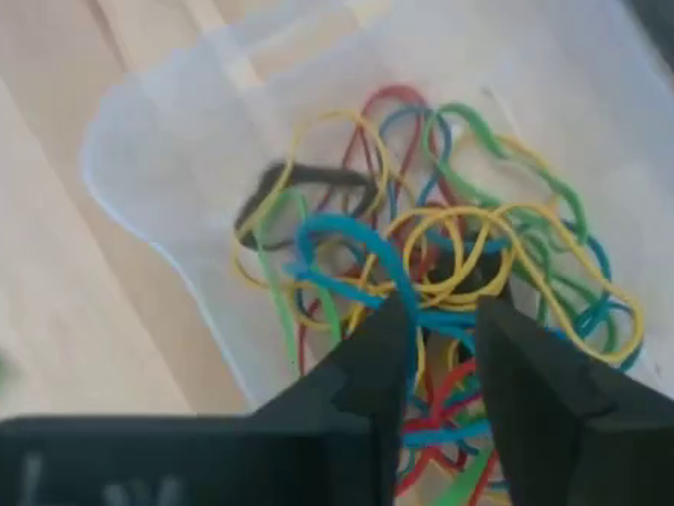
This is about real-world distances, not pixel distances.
The distance of the spot at (470, 28) from the spot at (605, 311) is about 12.7cm.
The straight-line distance between the spot at (21, 293) and the spot at (500, 35) is 22.5cm.
The depth at the spot at (500, 35) is 19.6cm.
From where the picture was taken, the spot at (652, 105) is about 18.7cm away.
The picture puts the spot at (441, 131) at a depth of 19.7cm.
In camera coordinates, the spot at (479, 35) has a depth of 19.8cm.
